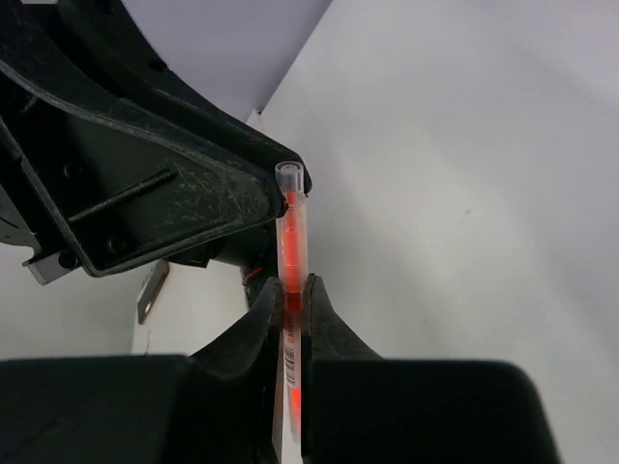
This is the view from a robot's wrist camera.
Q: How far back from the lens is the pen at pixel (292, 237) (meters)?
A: Approx. 0.122 m
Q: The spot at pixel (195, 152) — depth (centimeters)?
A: Approx. 11.0 cm
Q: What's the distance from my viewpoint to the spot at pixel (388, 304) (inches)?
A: Approx. 11.5 in
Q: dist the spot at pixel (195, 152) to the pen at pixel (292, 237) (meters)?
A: Approx. 0.039 m
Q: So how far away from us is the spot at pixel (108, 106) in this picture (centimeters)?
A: Approx. 11.7 cm
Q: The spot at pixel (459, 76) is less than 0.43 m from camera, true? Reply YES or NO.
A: YES
